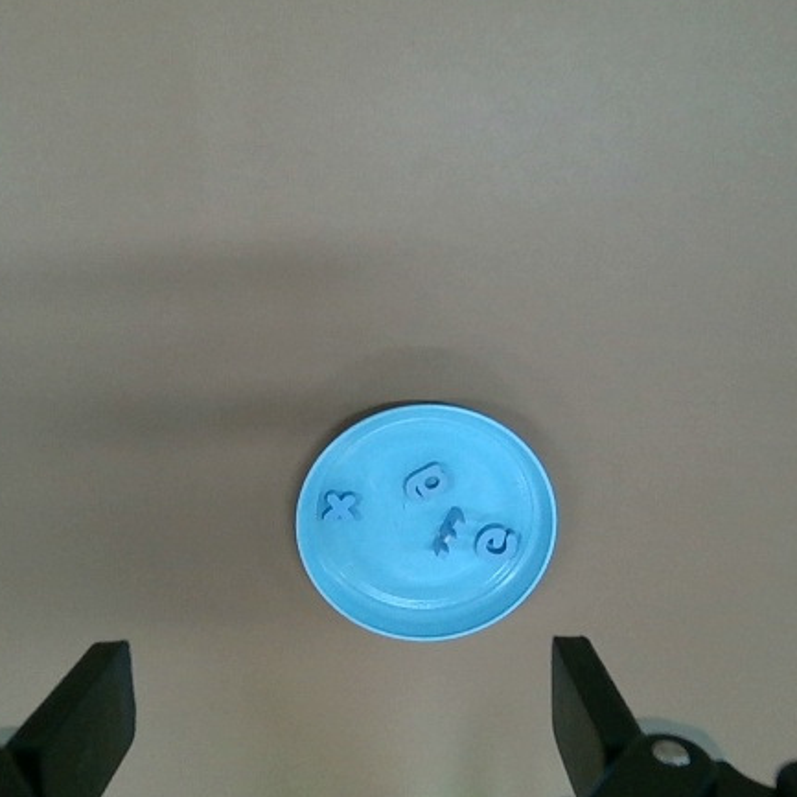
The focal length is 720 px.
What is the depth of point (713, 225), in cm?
50.1
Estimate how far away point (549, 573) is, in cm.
57.7
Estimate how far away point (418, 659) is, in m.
0.600
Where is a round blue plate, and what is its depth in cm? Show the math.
Location: (427, 507)
Opposite edges: (297, 522), (554, 522)
Span in pixels = 554 - 297 = 257 px
Actual span ≈ 19.6 cm
Distance = focal length · actual span / span in pixels = 720 · 19.6 / 257 = 54.9 cm
